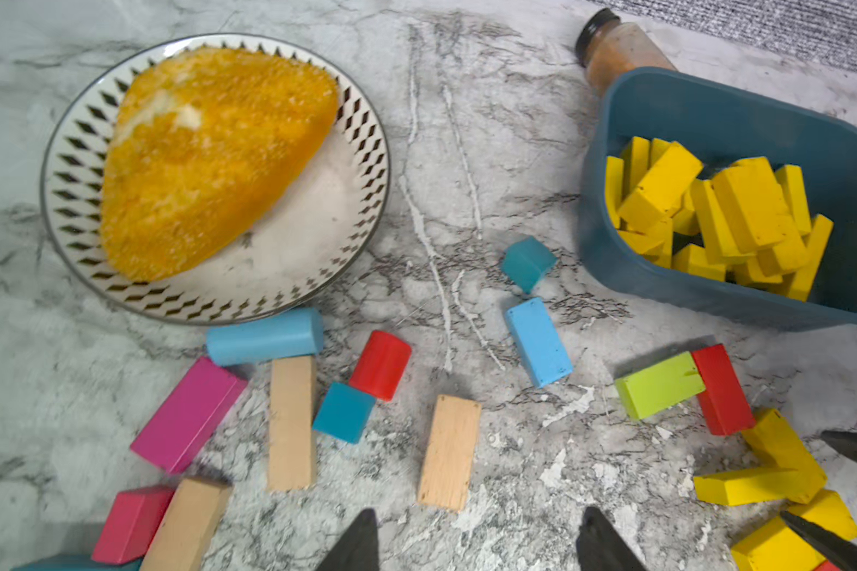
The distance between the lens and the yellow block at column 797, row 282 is 11.1 in.
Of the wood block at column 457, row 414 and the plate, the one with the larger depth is the plate.
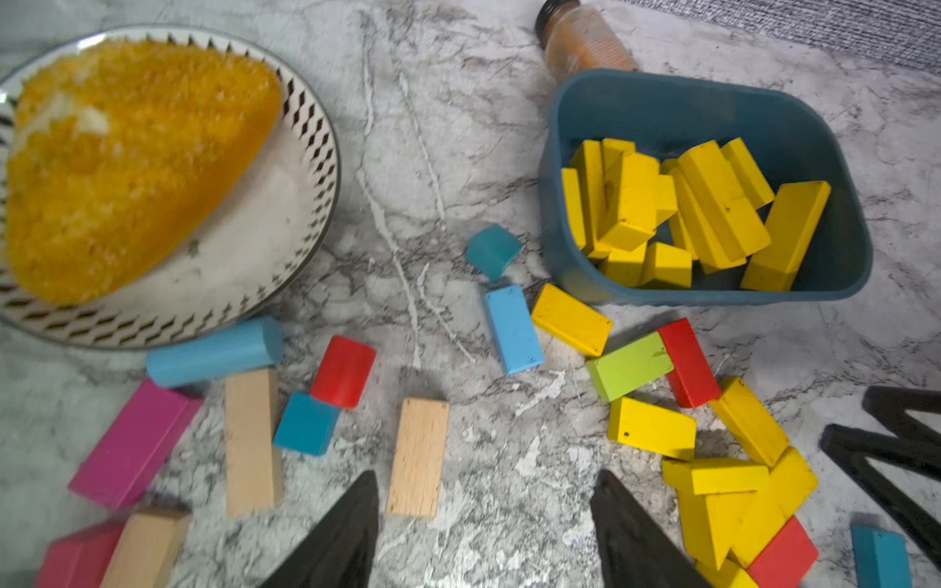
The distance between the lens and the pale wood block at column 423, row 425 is 7.6 in.
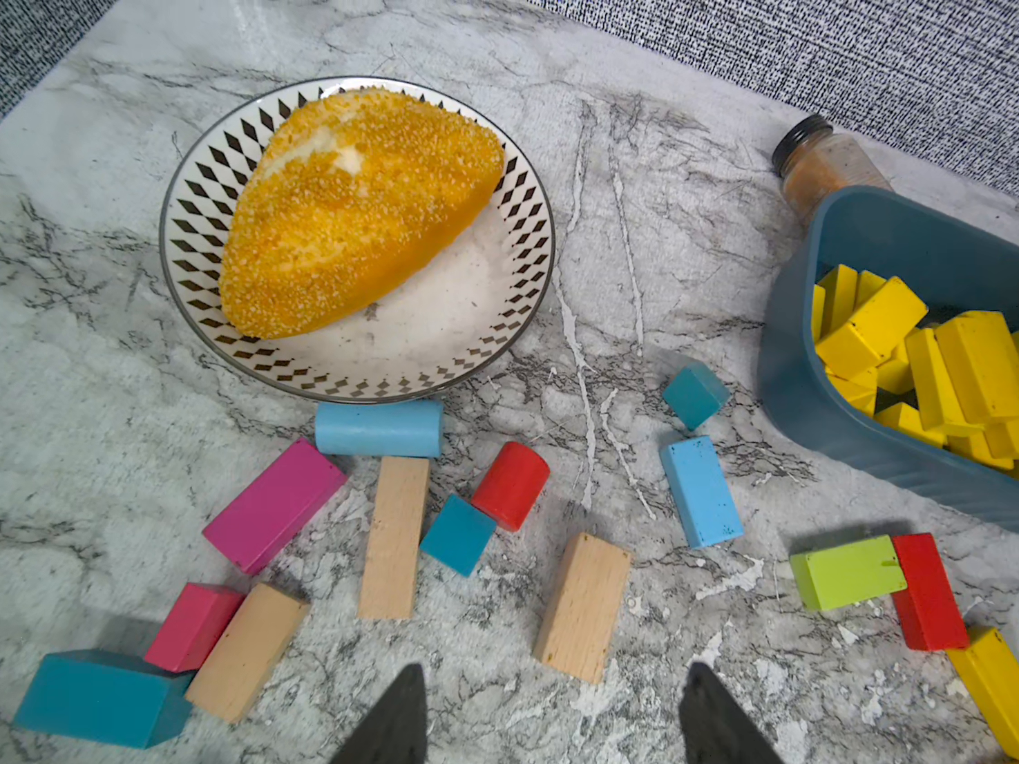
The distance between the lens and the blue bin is 12.2 in.
